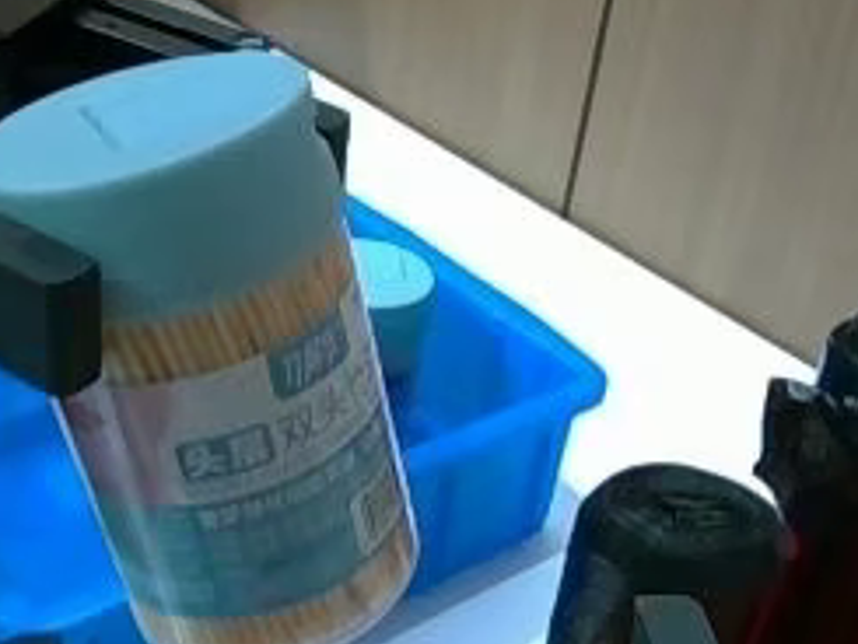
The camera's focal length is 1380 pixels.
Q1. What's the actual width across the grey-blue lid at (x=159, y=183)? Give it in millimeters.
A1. That'd be about 38 mm.

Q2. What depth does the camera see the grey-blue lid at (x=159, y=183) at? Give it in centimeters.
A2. It's roughly 16.7 cm from the lens.

